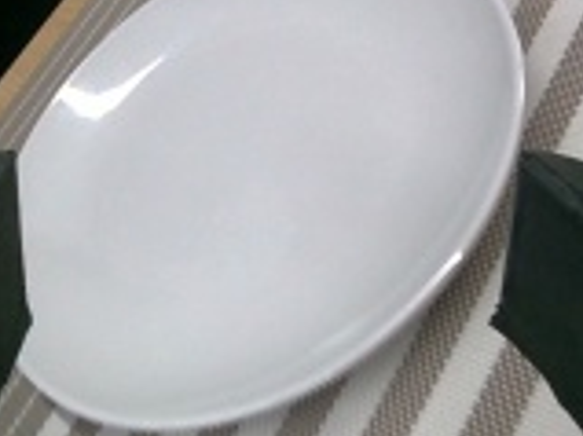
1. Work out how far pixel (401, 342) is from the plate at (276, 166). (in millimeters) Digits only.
83
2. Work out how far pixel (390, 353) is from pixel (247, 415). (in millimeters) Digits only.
43
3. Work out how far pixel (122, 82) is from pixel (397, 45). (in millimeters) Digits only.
120
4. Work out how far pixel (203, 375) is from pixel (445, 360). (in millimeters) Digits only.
71
